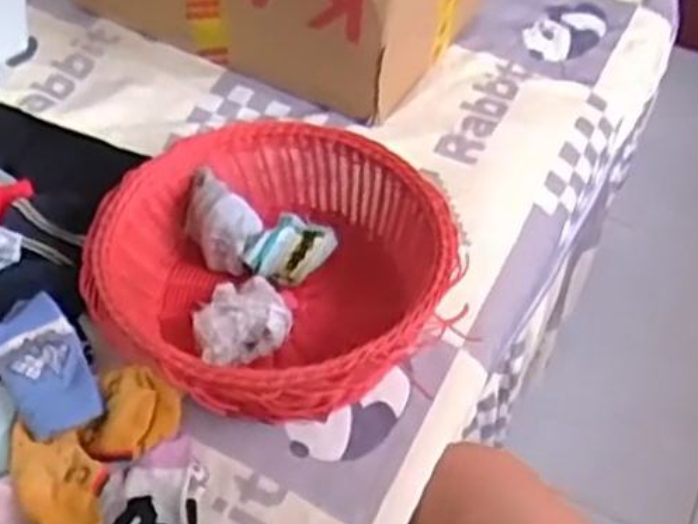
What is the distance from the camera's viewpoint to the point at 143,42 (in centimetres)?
101.6

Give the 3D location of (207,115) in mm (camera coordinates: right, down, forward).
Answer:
(-144, -148, 950)

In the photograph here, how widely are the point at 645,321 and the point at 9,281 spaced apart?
122.0 centimetres

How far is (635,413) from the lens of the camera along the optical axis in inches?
63.68

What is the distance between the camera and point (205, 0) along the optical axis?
0.953 m

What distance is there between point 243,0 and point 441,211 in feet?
1.076

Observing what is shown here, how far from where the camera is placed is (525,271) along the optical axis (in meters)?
0.882

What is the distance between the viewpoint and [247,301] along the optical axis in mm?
754

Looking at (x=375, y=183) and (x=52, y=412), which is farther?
(x=375, y=183)

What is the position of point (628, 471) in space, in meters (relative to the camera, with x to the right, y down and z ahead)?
(0.453, 0.342, 1.592)

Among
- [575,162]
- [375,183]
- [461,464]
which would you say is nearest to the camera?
[461,464]

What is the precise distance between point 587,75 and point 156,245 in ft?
1.696

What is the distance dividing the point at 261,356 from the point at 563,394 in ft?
3.215

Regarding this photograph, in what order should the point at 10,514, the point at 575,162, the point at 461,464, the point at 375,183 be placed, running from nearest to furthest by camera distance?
the point at 10,514 → the point at 461,464 → the point at 375,183 → the point at 575,162

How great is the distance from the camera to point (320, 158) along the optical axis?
84.1 cm

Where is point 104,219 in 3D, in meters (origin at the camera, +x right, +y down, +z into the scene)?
(-0.196, -0.034, 0.745)

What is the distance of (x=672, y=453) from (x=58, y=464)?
124.5 centimetres

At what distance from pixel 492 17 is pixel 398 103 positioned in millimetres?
166

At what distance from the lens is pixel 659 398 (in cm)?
163.3

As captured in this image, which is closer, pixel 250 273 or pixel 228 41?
pixel 250 273

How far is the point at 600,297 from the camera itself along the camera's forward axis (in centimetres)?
165.9

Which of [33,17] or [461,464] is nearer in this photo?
[461,464]

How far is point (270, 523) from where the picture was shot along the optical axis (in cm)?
68.4
